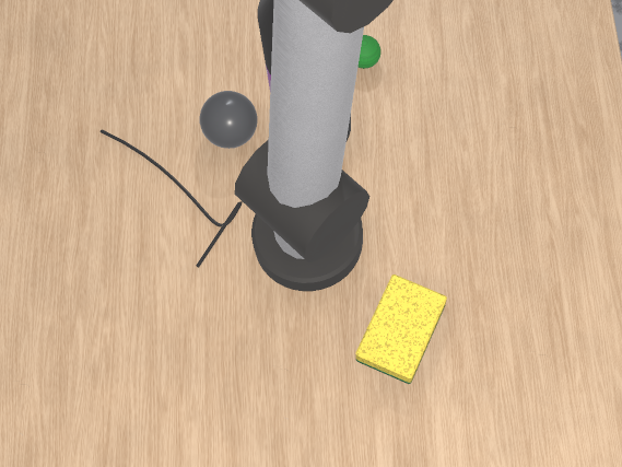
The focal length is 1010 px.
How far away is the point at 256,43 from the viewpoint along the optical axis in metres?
1.252

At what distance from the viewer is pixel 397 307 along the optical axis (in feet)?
3.555

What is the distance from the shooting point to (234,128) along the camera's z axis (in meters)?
1.146

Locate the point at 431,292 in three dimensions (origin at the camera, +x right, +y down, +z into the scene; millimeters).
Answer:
(129, 64, 1088)

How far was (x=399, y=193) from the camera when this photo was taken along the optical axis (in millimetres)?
1165

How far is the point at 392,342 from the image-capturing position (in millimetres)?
1069

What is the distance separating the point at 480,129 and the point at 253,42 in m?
0.301

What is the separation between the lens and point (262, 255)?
43.56 inches

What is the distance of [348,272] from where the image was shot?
1121 millimetres

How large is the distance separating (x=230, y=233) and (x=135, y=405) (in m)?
0.216

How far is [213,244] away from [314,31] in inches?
17.31

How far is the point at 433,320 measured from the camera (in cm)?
107.6

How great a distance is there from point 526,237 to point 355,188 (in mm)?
247

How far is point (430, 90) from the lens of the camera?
1.215 m

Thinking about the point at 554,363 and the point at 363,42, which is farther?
the point at 363,42

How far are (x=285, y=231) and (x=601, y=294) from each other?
0.367 meters

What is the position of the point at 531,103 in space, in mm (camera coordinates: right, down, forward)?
(264, -156, 1201)

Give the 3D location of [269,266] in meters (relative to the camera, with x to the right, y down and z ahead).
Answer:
(-0.045, 0.035, 1.102)

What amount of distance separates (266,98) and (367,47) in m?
0.136
